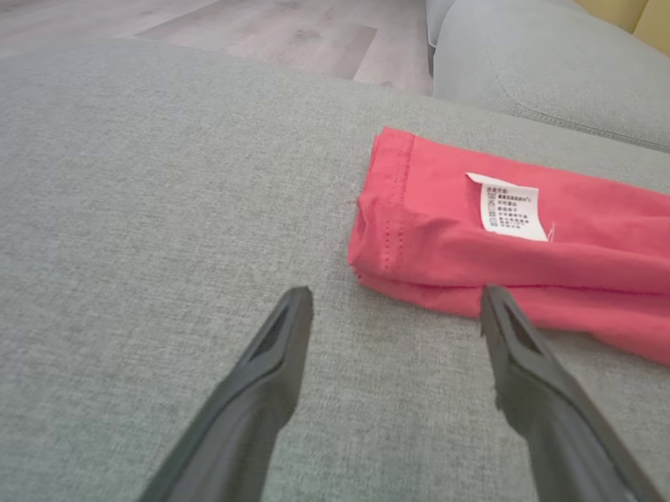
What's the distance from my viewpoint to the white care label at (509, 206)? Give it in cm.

19cm from the camera.

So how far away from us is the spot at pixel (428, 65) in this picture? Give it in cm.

177cm.

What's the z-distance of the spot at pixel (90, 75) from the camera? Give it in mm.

Looks like 303mm.

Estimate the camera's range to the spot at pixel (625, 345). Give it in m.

0.15m from the camera.

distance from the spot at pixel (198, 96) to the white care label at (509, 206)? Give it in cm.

Close to 21cm.

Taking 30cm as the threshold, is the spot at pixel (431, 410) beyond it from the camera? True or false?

False

